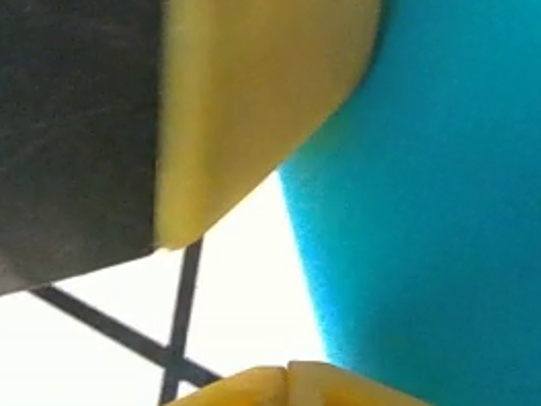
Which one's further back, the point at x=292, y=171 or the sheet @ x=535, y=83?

the point at x=292, y=171

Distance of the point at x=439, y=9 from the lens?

approx. 10.3 cm

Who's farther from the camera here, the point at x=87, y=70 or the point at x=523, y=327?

the point at x=523, y=327

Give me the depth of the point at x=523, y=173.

approx. 9.8 cm

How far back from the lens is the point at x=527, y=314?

approx. 9.9 cm

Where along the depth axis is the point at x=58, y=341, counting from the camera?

approx. 15.5 cm

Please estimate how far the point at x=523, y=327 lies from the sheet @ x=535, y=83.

approx. 2.9 cm

